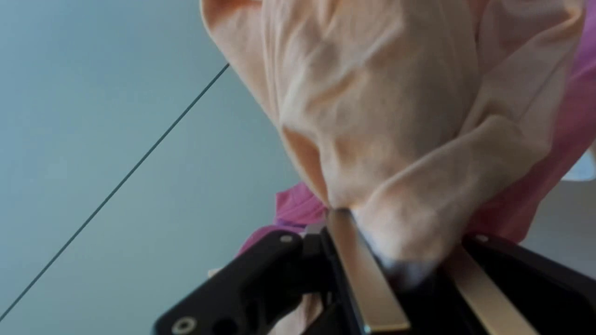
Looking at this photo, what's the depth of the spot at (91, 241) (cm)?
About 107.3 cm.
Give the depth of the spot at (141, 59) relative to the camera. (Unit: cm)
About 118.8 cm.
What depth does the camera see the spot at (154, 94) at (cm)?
About 115.7 cm.
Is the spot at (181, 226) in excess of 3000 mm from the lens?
No.
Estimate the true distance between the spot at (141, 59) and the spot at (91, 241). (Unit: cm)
About 63.0 cm.
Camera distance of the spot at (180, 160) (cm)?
About 109.8 cm.
